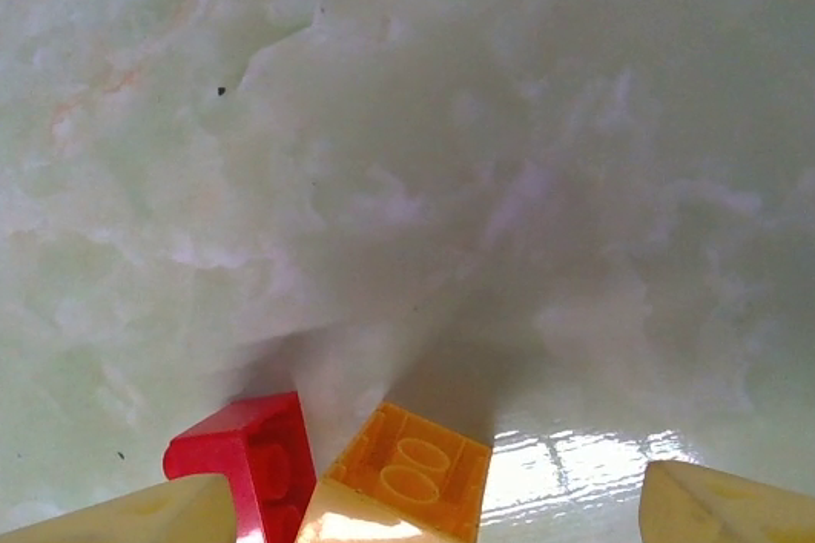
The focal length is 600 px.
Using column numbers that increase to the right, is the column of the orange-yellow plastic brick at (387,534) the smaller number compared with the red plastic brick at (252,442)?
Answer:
No
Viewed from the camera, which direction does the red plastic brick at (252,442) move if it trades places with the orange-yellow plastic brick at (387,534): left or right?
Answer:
Right
